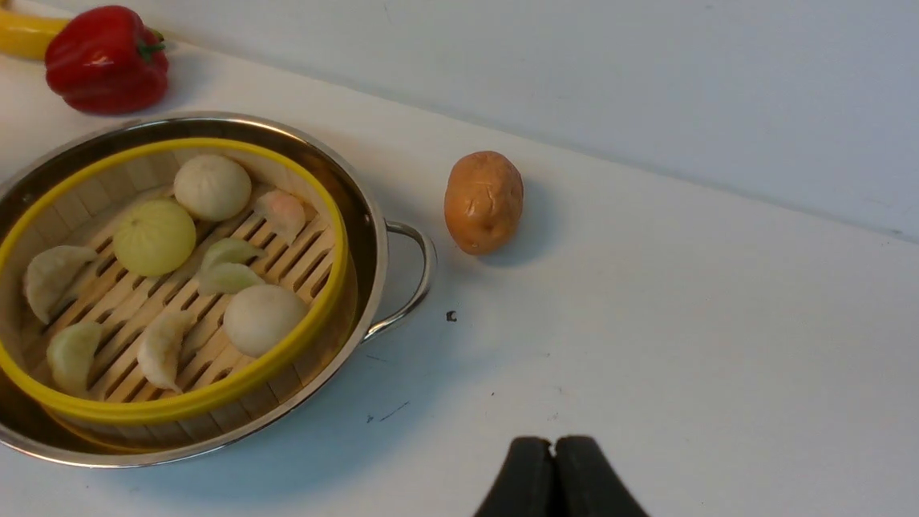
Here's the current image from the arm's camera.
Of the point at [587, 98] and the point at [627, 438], the point at [627, 438] is lower.
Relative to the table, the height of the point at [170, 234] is 3 inches.
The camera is 19 inches above the table.
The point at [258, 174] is 2 inches above the table.
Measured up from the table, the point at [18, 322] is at 2 inches.
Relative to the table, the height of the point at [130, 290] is 2 inches.
